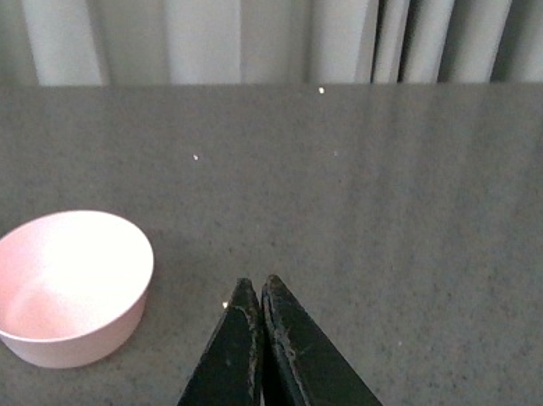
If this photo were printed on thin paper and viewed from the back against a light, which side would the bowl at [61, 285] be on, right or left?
right

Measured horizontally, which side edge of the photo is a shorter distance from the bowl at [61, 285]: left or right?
left

